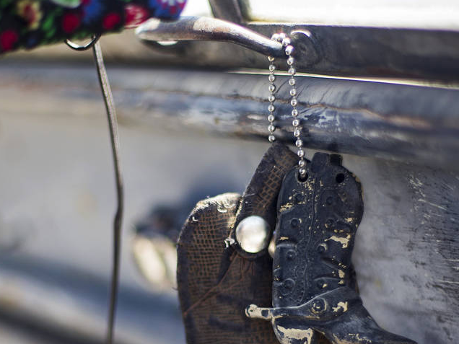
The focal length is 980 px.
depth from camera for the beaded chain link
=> 11.6 inches
